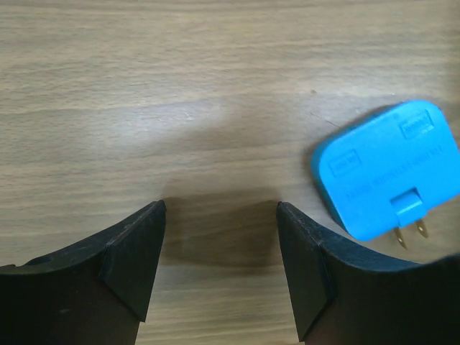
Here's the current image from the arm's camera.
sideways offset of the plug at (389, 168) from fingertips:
Right: 3.2 inches
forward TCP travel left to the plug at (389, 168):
0.2 inches
